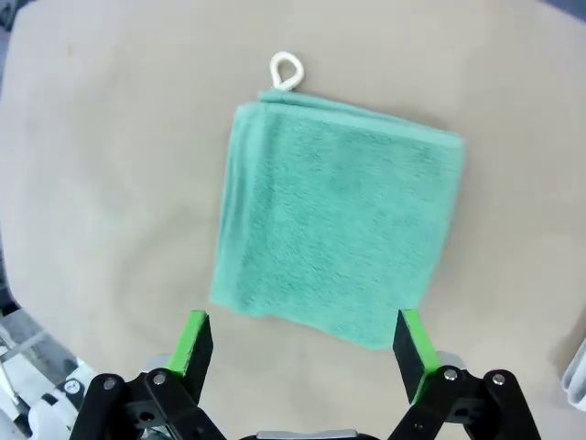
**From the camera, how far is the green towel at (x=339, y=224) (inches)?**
Somewhere near 10.0 in.

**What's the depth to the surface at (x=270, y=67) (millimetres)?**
248 mm from the camera.

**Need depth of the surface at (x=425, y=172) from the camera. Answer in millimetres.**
I'd say 214 mm.

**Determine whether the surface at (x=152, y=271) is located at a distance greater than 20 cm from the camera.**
yes

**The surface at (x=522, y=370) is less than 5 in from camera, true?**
no

